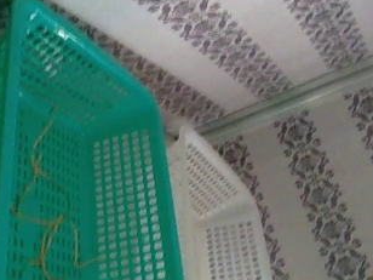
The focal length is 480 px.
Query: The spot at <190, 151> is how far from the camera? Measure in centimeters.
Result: 73.5
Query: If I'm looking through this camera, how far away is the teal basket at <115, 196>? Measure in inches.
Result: 23.0
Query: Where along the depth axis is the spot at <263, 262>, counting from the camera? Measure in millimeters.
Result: 793
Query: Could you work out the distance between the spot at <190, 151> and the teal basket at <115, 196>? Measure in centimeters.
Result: 18.4
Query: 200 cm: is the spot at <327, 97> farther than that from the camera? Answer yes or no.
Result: no
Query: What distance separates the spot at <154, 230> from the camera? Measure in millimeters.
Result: 552
